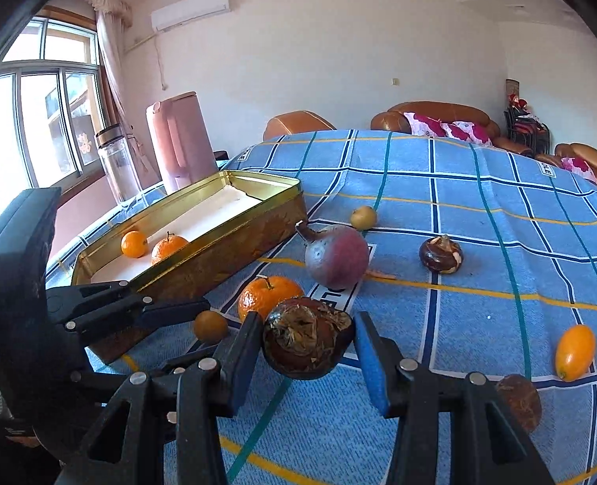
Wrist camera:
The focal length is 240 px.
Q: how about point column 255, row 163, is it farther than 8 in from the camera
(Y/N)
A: Y.
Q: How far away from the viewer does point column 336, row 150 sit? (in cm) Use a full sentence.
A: Along the camera's viewing axis, point column 336, row 150 is 42.1 cm out.
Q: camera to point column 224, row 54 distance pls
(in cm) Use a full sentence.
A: The estimated depth of point column 224, row 54 from the camera is 180.2 cm.
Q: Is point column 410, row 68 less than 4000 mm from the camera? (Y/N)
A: Y.
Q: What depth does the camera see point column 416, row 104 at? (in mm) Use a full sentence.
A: Along the camera's viewing axis, point column 416, row 104 is 2220 mm out.
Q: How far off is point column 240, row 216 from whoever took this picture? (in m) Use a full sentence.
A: Point column 240, row 216 lies at roughly 0.215 m from the camera.
